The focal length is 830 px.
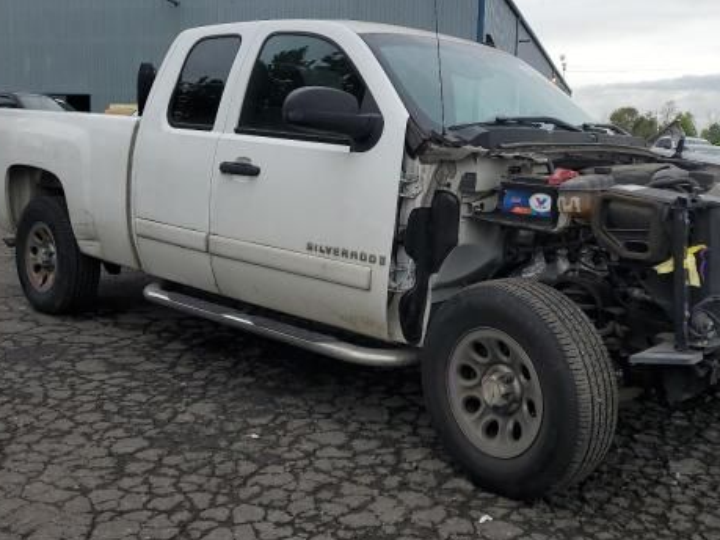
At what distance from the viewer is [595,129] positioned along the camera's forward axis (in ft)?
14.0

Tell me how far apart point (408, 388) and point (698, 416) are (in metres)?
1.51

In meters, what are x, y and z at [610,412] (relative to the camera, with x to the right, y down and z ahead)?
(0.91, 0.51, 2.96)

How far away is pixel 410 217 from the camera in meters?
3.49

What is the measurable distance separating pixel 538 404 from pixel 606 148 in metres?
1.44

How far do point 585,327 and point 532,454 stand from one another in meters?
0.51

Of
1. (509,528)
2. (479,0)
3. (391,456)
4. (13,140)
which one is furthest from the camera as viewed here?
(479,0)

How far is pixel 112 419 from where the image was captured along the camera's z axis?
156 inches

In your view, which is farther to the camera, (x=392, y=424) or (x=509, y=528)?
(x=392, y=424)

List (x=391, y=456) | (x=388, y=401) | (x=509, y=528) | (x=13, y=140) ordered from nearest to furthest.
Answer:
(x=509, y=528), (x=391, y=456), (x=388, y=401), (x=13, y=140)

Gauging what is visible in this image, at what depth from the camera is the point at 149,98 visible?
490 centimetres

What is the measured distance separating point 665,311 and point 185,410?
2.30 metres

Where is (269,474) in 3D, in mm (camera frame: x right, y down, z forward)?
(-365, 825, 3395)

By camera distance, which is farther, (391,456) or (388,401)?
(388,401)

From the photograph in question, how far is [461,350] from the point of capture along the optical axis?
3.31 meters

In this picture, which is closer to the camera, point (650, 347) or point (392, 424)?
point (650, 347)

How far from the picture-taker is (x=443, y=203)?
11.3ft

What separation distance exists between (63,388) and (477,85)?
2.63 metres

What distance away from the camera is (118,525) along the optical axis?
9.79ft

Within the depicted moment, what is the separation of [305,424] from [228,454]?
0.47 meters

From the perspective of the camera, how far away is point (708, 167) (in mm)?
3808

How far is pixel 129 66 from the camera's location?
81.2ft

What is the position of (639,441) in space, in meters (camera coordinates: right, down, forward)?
(1.30, 0.80, 3.83)
